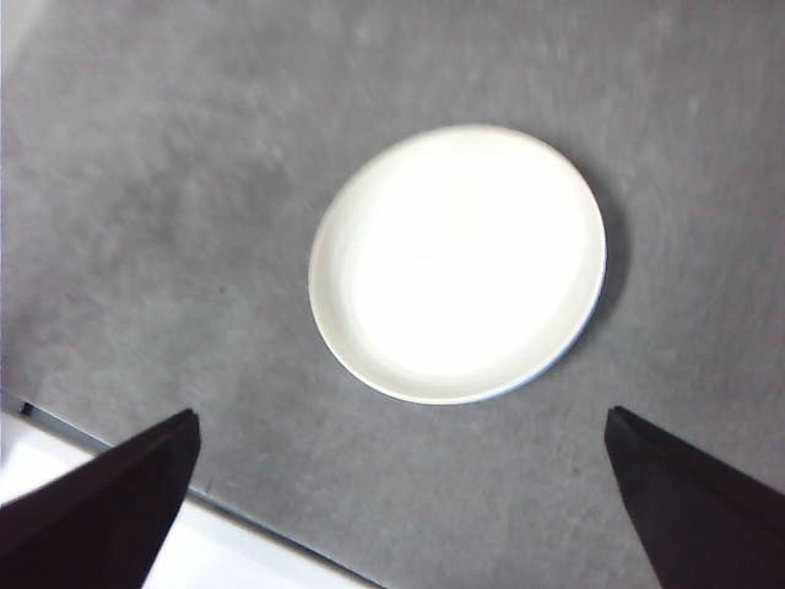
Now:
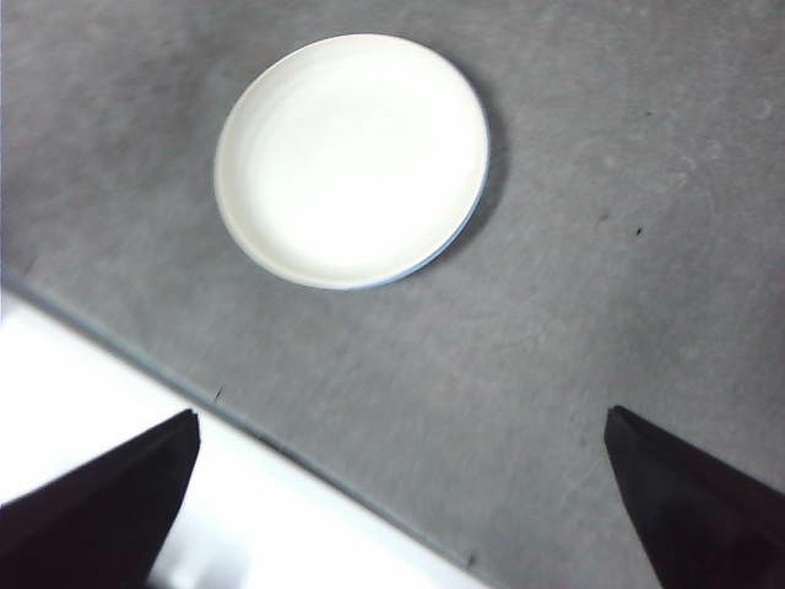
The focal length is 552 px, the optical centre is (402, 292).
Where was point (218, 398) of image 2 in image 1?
[207, 492]
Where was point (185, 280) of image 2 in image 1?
[172, 376]
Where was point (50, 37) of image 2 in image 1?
[51, 182]
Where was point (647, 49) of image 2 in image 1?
[569, 79]
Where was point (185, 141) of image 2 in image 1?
[167, 248]
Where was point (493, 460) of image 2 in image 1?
[486, 512]
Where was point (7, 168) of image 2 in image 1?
[18, 303]
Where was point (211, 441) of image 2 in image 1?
[204, 536]
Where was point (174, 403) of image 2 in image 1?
hidden
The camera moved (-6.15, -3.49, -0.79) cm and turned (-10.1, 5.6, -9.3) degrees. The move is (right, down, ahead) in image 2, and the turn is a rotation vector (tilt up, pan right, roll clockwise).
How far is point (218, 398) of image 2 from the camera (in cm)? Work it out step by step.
Match in image 1: (207, 492)
Lens distortion: small
Without the rotation = (207, 492) rotated by (10.1, -5.6, 9.3) degrees = (131, 356)
Shift in x = 131 − 218 = -87 px
Pixels from centre = 131 − 402 = -271 px
Depth = (focal length × move right − pixels from centre × move ahead) ÷ shift = (552 × (-6.15) − (-271) × (-0.79)) ÷ (-87) = (-3394.8 − 214.09) ÷ (-87) = -3608.89 ÷ (-87) = 41.5 cm
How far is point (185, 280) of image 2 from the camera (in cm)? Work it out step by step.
Match in image 1: (172, 376)
Lens distortion: small
Without the rotation = (172, 376) rotated by (10.1, -5.6, 9.3) degrees = (104, 236)
Shift in x = 104 − 185 = -81 px
Pixels from centre = 104 − 402 = -298 px
Depth = (focal length × move right − pixels from centre × move ahead) ÷ shift = (552 × (-6.15) − (-298) × (-0.79)) ÷ (-81) = (-3394.8 − 235.42) ÷ (-81) = -3630.22 ÷ (-81) = 44.8 cm
